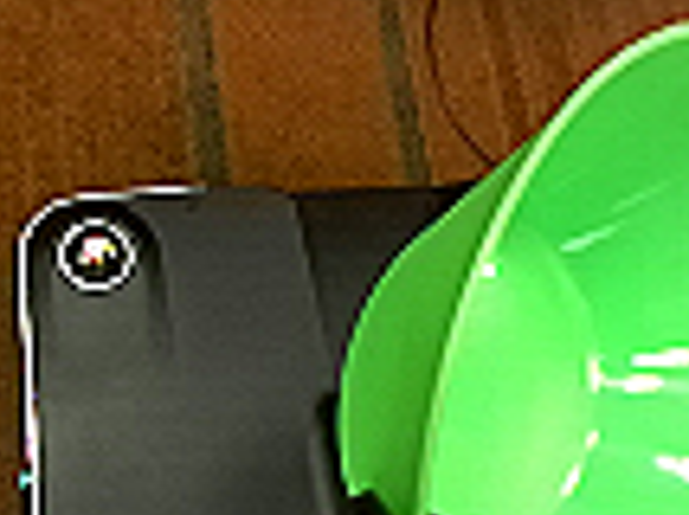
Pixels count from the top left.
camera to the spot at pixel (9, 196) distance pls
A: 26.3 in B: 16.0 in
A
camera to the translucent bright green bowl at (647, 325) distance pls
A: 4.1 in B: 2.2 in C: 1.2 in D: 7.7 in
D
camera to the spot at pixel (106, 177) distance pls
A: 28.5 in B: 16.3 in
A
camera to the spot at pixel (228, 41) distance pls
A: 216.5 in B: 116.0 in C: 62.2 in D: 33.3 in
D
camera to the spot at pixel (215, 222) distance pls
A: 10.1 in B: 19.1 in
B
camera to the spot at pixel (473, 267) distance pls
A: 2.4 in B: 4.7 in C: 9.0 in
B
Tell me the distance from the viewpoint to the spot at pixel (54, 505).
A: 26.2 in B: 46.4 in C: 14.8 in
C
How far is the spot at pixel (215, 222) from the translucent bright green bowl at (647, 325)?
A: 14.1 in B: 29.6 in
A
